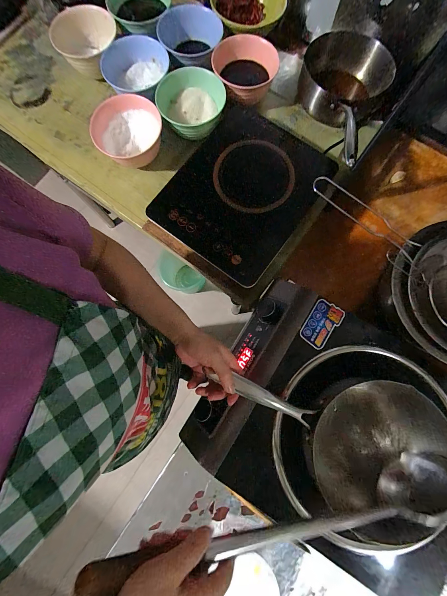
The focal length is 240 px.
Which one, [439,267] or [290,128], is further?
[290,128]

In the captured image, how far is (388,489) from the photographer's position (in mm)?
376

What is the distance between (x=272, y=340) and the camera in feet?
1.455

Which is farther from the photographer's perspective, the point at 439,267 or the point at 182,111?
the point at 182,111

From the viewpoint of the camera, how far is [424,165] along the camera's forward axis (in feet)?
2.130

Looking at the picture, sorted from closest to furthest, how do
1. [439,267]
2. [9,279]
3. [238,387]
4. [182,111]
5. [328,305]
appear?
1. [9,279]
2. [238,387]
3. [328,305]
4. [439,267]
5. [182,111]

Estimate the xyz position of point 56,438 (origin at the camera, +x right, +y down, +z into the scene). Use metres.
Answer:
(-0.135, 0.114, 0.194)

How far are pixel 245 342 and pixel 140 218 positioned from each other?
392mm

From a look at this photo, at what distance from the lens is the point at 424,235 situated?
0.459m

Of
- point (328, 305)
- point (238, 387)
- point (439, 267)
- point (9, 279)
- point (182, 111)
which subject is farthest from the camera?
point (182, 111)

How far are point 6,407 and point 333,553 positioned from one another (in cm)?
49.5

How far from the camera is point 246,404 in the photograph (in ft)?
1.417

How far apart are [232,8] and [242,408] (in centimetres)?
87.3

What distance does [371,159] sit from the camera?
630 mm

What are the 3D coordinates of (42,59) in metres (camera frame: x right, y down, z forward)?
(-0.458, -0.603, 0.608)

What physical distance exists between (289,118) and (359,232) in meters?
0.347

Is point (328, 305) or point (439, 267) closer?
point (328, 305)

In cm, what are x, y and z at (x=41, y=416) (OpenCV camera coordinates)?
(-14.0, 9.1, 18.4)

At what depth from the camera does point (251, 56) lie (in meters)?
0.553

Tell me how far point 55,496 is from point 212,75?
73.6cm

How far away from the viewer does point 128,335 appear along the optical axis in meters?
0.262

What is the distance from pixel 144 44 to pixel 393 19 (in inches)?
21.20

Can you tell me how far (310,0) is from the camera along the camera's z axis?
0.546 meters
